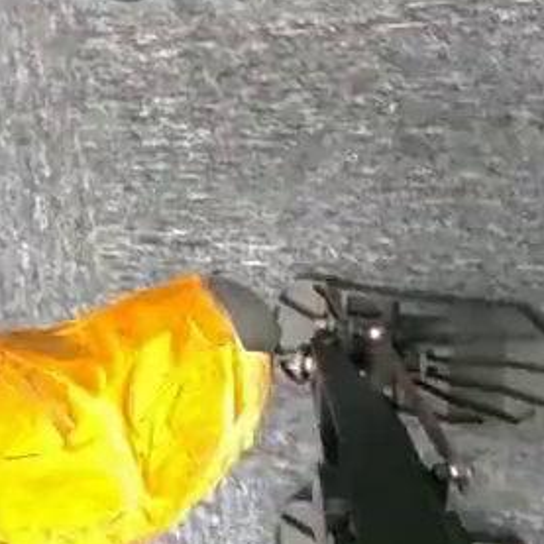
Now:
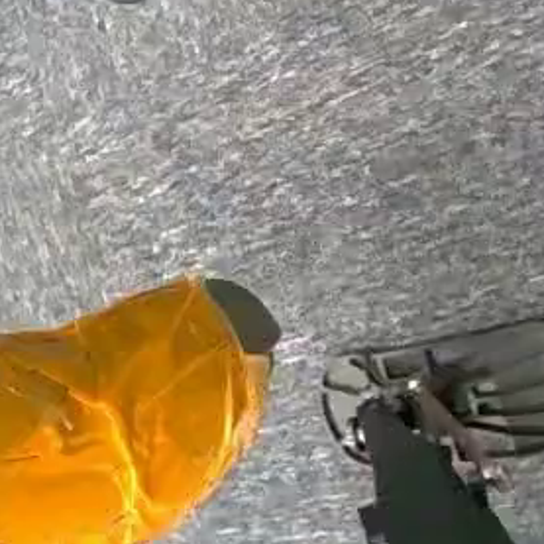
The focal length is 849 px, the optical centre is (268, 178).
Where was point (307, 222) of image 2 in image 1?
[312, 138]
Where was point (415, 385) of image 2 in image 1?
[376, 334]
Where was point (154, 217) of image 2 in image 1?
[152, 79]
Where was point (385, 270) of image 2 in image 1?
[377, 210]
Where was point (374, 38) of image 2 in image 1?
out of view
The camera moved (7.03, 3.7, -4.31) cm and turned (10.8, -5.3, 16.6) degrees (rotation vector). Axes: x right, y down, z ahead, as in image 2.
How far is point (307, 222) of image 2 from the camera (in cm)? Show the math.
Same point in image 1: (312, 138)
Lens distortion: small
Corrected for the turn = (312, 138) rotated by (-10.8, 5.3, -16.6) degrees = (401, 274)
Parallax in x = 401 - 307 = 94 px
Pixels from centre = 401 - 268 = 133 px
Depth = (focal length * move right - pixels from centre * move ahead) / parallax = (849 * 7.03 - 133 * (-4.31)) / 94 = (5968.47 - (-573.23)) / 94 = 6541.7 / 94 = 69.6 cm
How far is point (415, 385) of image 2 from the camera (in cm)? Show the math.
Same point in image 1: (376, 334)
Lens distortion: small
Corrected for the turn = (376, 334) rotated by (-10.8, 5.3, -16.6) degrees = (531, 457)
Parallax in x = 531 - 415 = 116 px
Pixels from centre = 531 - 268 = 263 px
Depth = (focal length * move right - pixels from centre * move ahead) / parallax = (849 * 7.03 - 263 * (-4.31)) / 116 = (5968.47 - (-1133.53)) / 116 = 7102 / 116 = 61.2 cm
